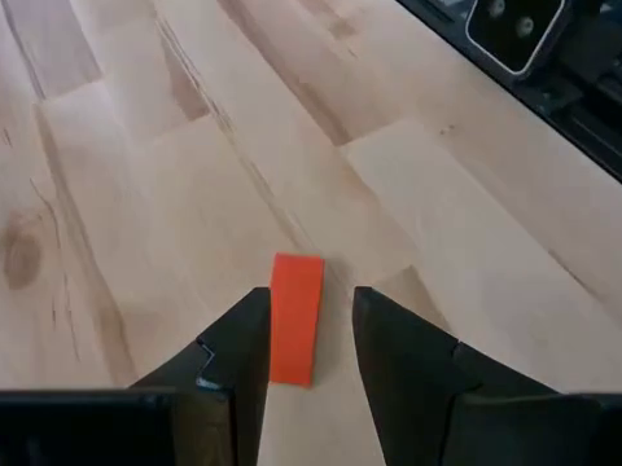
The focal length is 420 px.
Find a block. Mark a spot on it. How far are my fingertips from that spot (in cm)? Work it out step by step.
Where the fingertips would meet: at (320, 309), depth ≈ 11.0 cm
Block: at (296, 317), depth ≈ 16.1 cm
Forward = object depth - fingertip depth = 16.1 - 11.0 = 5.1 cm
Right of the fingertips ≈ -0.4 cm
Down from the fingertips ≈ 1.2 cm
Straight-line distance = √(forward² + right² + down²) = √(5.1² + (-0.4)² + 1.2²) = 5.3 cm
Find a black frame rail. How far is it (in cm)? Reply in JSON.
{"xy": [605, 133], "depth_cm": 19.8}
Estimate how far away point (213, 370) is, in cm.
6.4
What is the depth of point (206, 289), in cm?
18.0
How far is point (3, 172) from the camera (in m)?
0.224
